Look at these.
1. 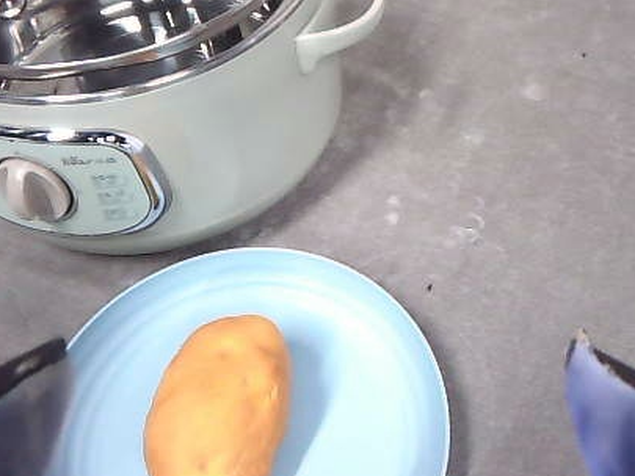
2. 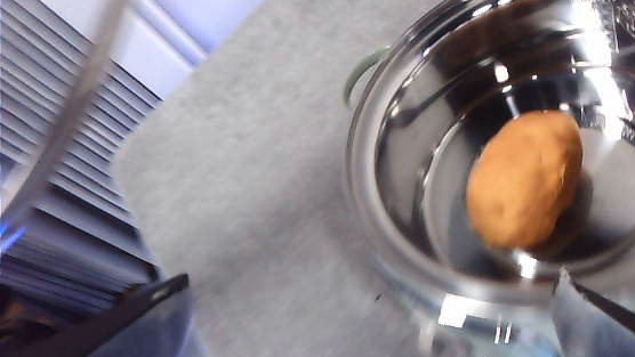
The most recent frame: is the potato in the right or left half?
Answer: Right
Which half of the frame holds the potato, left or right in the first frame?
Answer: Left
